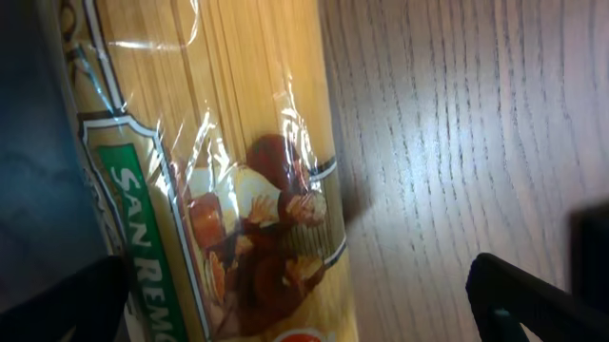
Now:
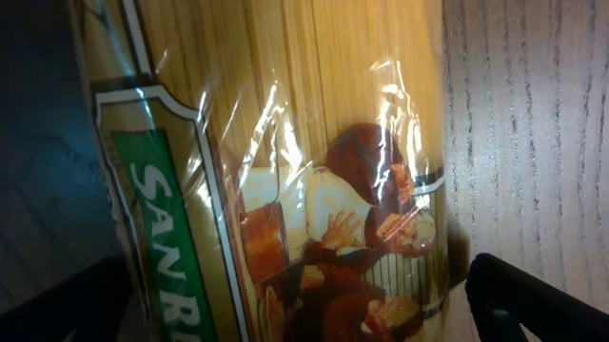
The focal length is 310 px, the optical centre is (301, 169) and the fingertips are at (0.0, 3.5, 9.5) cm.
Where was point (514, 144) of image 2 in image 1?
[392, 145]
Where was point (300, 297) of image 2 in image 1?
[236, 260]
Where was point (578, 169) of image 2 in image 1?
[437, 160]
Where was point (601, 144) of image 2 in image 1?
[450, 142]
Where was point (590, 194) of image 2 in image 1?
[447, 177]
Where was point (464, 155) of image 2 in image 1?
[358, 154]
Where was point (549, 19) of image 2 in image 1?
[405, 56]
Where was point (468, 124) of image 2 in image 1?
[359, 131]
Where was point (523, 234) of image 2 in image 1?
[406, 208]
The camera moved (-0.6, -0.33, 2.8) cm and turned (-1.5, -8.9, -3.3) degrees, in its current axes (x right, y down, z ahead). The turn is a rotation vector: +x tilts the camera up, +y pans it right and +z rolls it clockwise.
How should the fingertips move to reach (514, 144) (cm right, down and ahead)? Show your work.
Match in image 1: (392, 145)
Lens distortion: small
Without the rotation = (392, 145) rotated by (1.5, 8.9, 3.3) degrees = (449, 142)
Disparity in x = 449 - 514 = -65 px
Pixels from centre = 449 - 301 = 148 px
Depth = (focal length × move right - pixels from centre × move ahead) / disparity = (310 × (-0.6) - 148 × 2.8) / (-65) = (-186 - 414.4) / (-65) = -600.4 / (-65) = 9.2 cm
Right of the camera = (x - centre x) × depth / focal length = (514 - 301) × 9.2 / 310 = 6.3 cm
Down from the camera = (y - centre y) × depth / focal length = (144 - 169) × 9.2 / 310 = -0.7 cm
Offset = (right, down, depth) - fingertips = (6.3, -0.7, 9.2) - (0.0, 3.5, 9.5) = (6.3, -4.2, -0.3) cm
If I closed now, would that point be between the fingertips? no
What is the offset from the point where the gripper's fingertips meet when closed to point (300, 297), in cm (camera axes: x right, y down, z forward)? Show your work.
Match in image 1: (236, 260)
Lens distortion: small
Without the rotation = (236, 260) rotated by (1.5, 8.9, 3.3) degrees = (281, 247)
Disparity in y = 247 - 297 = -50 px
Pixels from centre = 247 - 169 = 78 px
Depth = (focal length × move down - pixels from centre × move ahead) / disparity = (310 × (-0.33) - 78 × 2.8) / (-50) = (-102.3 - 218.4) / (-50) = -320.7 / (-50) = 6.4 cm
Right of the camera = (x - centre x) × depth / focal length = (300 - 301) × 6.4 / 310 = 0.0 cm
Down from the camera = (y - centre y) × depth / focal length = (297 - 169) × 6.4 / 310 = 2.6 cm
Offset = (right, down, depth) - fingertips = (0.0, 2.6, 6.4) - (0.0, 3.5, 9.5) = (0.0, -0.9, -3.1) cm
If I closed now, would that point be between the fingertips? no
